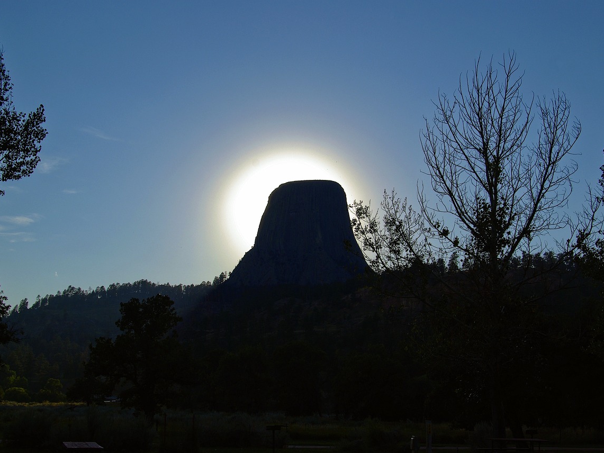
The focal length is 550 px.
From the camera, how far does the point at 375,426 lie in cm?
2621

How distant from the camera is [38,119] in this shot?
702 inches

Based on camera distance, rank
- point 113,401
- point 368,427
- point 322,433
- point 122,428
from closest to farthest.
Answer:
point 122,428, point 368,427, point 322,433, point 113,401

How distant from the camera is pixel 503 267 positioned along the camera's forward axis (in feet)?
45.5

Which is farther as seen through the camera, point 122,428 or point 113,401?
point 113,401

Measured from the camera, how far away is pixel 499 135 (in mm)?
14818

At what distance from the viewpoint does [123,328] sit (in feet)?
116

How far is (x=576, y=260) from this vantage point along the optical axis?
1473 cm

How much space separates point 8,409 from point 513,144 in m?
50.3

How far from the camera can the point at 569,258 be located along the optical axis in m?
14.3

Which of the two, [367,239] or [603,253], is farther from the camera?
[603,253]

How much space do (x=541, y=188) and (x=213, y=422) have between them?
62.8 feet

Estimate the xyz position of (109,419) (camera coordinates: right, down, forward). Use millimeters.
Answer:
(-8266, 8279, 23638)

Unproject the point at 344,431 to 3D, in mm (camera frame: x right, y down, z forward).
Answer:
(2628, 12688, 34116)

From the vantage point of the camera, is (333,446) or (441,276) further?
(333,446)

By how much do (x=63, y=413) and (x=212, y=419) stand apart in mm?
21391

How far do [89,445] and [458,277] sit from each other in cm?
1237

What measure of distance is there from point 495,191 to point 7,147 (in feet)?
48.5

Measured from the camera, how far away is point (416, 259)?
48.9ft

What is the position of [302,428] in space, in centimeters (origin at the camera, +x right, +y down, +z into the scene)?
(3, 1263, 3431)

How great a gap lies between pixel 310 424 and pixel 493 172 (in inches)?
1247

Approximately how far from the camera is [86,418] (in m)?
23.1

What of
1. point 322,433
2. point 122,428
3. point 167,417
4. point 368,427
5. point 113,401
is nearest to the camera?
point 122,428
